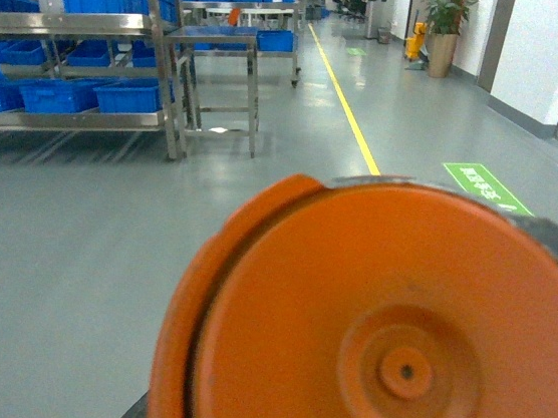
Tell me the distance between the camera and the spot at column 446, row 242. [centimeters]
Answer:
7.8 centimeters
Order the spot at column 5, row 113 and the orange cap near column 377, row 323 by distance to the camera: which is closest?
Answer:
the orange cap near column 377, row 323
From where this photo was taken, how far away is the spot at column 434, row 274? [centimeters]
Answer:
7.7 centimeters
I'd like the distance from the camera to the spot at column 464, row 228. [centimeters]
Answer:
7.8 centimeters
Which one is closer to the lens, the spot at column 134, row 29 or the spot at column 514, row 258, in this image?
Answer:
the spot at column 514, row 258
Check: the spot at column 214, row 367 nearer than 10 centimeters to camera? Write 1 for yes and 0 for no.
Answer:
1
